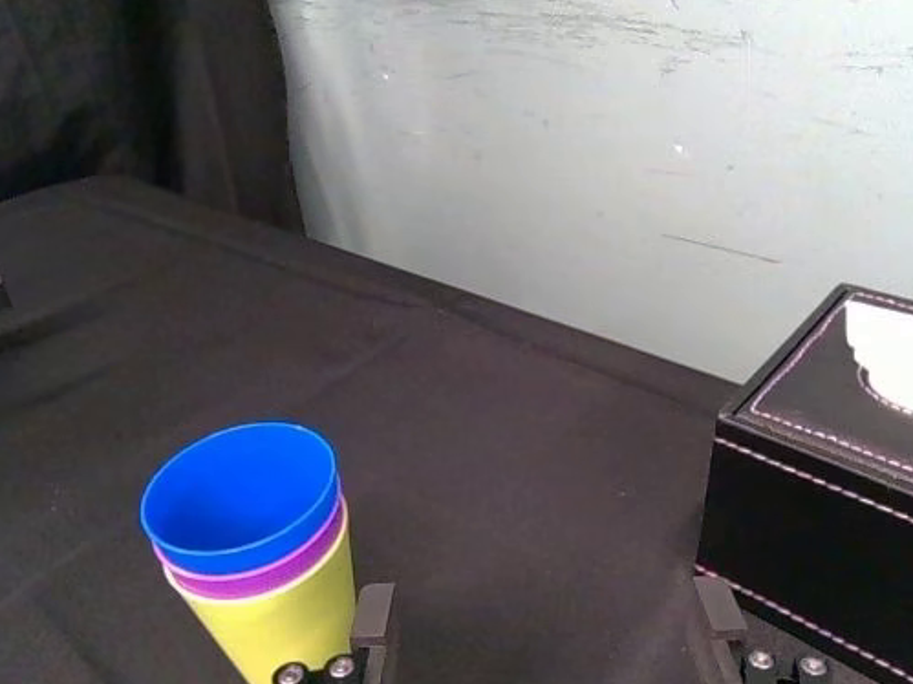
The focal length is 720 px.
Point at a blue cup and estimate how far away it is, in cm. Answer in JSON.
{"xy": [244, 494], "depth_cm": 27.4}
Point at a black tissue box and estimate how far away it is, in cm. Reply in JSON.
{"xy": [899, 538], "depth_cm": 23.8}
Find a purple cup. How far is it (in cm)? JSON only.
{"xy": [260, 580], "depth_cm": 22.3}
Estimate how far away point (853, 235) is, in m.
0.598
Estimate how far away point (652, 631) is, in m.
0.301
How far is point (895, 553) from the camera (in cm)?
24.1
